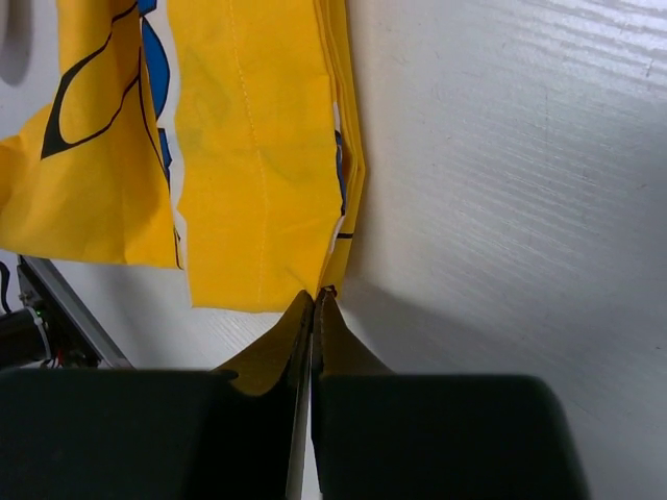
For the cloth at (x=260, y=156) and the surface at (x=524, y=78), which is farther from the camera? The cloth at (x=260, y=156) sits farther back.
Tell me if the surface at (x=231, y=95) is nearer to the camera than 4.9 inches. Nope
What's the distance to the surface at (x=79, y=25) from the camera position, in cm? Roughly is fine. Roughly 19 centimeters.
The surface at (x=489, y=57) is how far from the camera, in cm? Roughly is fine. 11 centimeters, roughly.
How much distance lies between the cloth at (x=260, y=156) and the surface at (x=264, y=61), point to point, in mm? approx 35 millimeters
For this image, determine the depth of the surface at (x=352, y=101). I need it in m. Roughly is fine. 0.14 meters from the camera.
